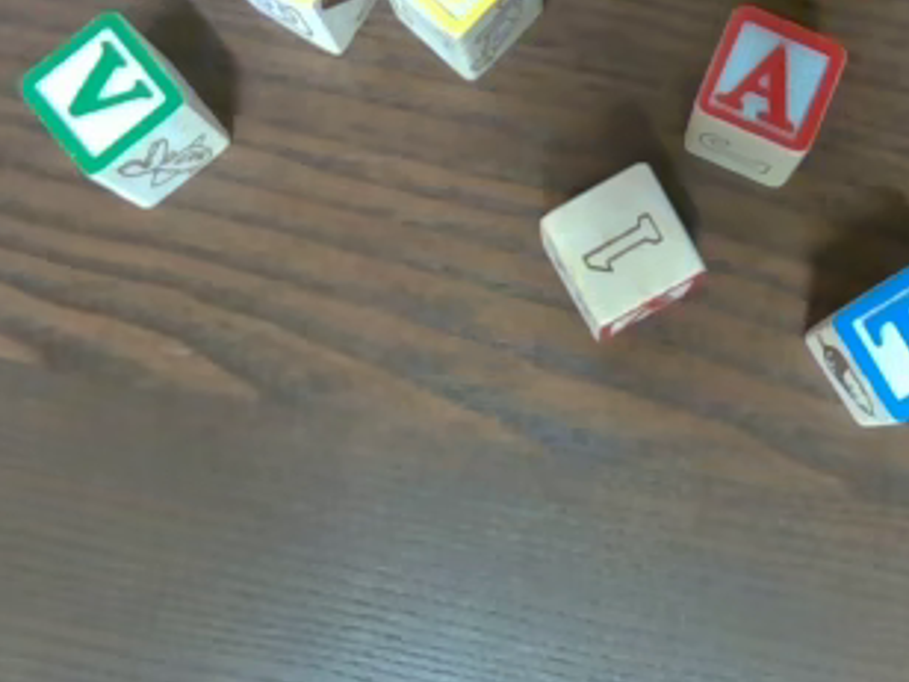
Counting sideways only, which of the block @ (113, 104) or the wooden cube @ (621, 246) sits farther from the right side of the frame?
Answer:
the block
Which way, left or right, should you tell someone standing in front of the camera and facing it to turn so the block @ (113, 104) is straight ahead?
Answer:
right
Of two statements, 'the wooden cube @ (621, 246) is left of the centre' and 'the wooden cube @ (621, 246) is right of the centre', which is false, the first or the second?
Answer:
the first
